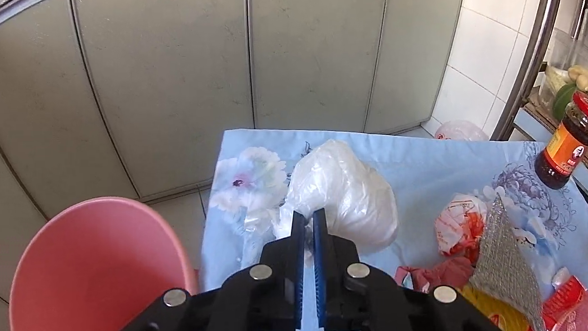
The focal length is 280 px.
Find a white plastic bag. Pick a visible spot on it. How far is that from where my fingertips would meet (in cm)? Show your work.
Where the fingertips would meet: at (309, 221), depth: about 13.1 cm
White plastic bag: at (329, 179), depth: about 12.8 cm
Ahead = object depth - fingertip depth = 12.8 - 13.1 = -0.3 cm
Right of the fingertips: about 1.0 cm
Down from the fingertips: about -2.1 cm
Straight-line distance = sqrt(ahead^2 + right^2 + down^2) = sqrt((-0.3)^2 + 1.0^2 + (-2.1)^2) = 2.3 cm
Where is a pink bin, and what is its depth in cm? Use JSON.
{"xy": [97, 264], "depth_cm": 25.3}
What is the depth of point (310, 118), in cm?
85.4
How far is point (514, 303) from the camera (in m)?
0.116
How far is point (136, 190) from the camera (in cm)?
71.5
